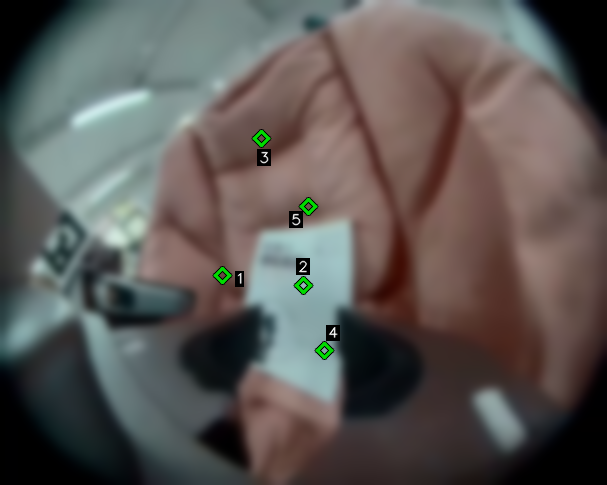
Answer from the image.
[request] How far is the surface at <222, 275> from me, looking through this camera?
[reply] 29.6 cm.
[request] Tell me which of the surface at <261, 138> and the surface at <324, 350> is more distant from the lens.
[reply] The surface at <261, 138>.
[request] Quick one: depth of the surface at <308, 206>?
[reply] 23.4 cm.
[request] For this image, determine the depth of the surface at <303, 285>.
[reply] 20.8 cm.
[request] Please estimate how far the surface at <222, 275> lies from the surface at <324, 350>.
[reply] 26.0 cm.
